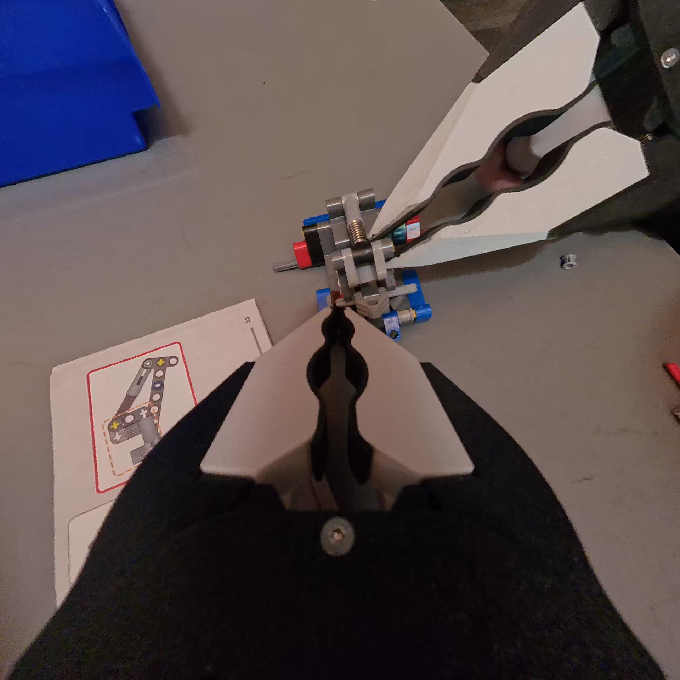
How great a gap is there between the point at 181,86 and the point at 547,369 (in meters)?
0.322

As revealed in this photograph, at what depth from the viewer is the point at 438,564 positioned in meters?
0.047

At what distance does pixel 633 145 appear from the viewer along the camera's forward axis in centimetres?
10.6

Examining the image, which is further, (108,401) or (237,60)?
(237,60)

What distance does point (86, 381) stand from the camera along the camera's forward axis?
14.1 centimetres

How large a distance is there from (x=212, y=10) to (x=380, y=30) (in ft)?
0.484

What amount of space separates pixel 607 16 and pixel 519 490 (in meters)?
0.157

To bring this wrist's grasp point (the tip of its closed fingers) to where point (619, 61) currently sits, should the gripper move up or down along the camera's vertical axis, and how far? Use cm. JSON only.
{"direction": "up", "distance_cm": 8.9}

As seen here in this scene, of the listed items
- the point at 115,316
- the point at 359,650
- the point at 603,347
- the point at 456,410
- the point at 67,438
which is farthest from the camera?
the point at 603,347

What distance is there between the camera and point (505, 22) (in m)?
1.684

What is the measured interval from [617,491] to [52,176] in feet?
1.231

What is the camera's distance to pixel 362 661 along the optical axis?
0.124ft

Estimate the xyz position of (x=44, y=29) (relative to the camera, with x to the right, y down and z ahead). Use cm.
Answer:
(-12.8, -13.5, 12.4)

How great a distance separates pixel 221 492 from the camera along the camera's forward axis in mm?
60

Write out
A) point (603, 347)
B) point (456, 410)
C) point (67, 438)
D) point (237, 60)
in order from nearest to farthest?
point (456, 410)
point (67, 438)
point (603, 347)
point (237, 60)

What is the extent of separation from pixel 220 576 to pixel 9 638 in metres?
0.148

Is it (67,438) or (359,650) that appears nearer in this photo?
(359,650)

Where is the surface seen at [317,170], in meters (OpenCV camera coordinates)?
(-0.016, -0.120, 0.202)

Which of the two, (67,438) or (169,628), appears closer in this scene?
(169,628)

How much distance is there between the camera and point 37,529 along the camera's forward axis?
12.2 cm

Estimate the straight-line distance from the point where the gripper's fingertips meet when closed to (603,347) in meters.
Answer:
0.169

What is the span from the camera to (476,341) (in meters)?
0.172

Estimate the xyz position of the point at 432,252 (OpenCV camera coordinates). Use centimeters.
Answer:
(3.8, -3.6, 11.8)

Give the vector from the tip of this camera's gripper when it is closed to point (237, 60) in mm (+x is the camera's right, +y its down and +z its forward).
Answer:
(-82, -209, 76)

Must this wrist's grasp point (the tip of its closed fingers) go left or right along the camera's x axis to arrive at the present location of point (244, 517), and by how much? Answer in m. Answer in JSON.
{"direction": "left", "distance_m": 0.018}

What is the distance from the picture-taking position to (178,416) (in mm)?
137

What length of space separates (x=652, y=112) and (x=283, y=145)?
19.4 cm
